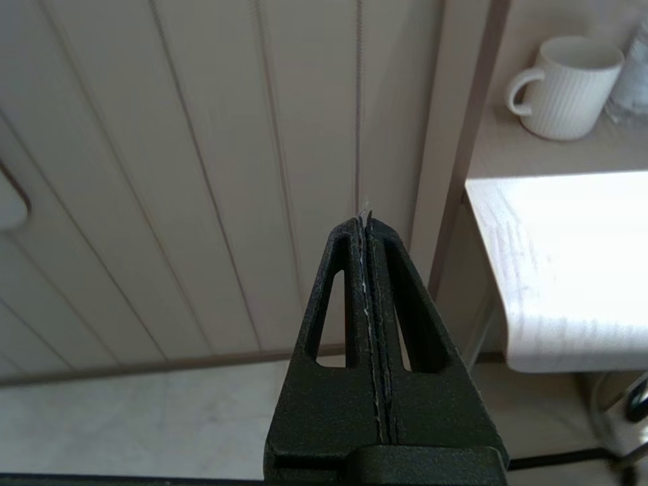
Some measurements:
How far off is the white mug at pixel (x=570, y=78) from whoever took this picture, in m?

Looking through the camera, the white mug at pixel (x=570, y=78) is about 0.50 m away.

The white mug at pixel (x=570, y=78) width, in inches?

The width of the white mug at pixel (x=570, y=78) is 4 in.

